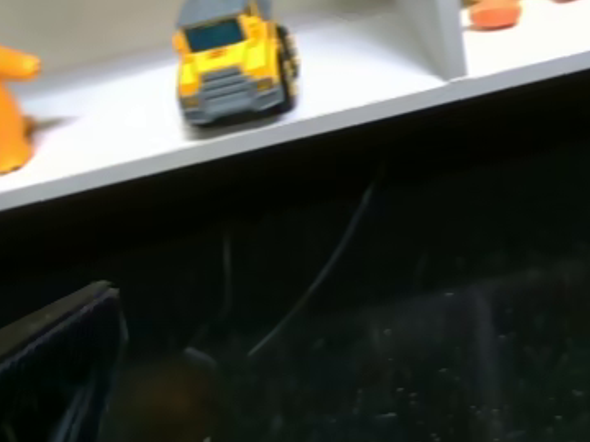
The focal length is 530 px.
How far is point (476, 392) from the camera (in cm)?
24.3
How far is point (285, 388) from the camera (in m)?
0.265
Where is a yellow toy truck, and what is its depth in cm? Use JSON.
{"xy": [236, 77], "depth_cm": 28.2}
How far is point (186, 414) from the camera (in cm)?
26.4
